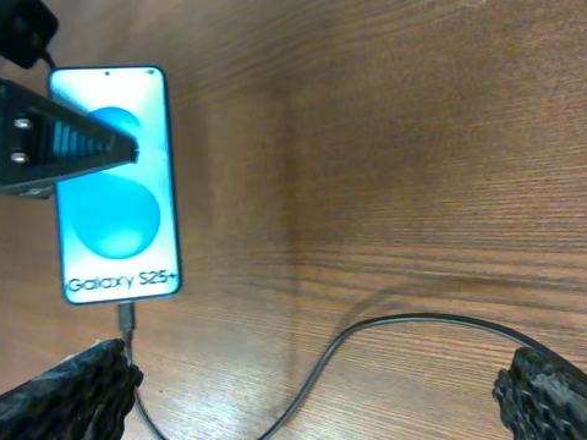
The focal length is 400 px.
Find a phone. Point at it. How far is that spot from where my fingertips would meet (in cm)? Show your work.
Where the fingertips would meet: at (321, 364), depth ≈ 9.5 cm
Phone: at (118, 201), depth ≈ 26.3 cm
Forward = object depth − fingertip depth = 26.3 − 9.5 = 16.8 cm
Right of the fingertips ≈ -13.5 cm
Down from the fingertips ≈ -4.7 cm
Straight-line distance = √(forward² + right² + down²) = √(16.8² + (-13.5)² + (-4.7)²) = 22.1 cm
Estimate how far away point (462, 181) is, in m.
0.217
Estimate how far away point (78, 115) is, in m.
0.245
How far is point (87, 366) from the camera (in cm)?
7.9
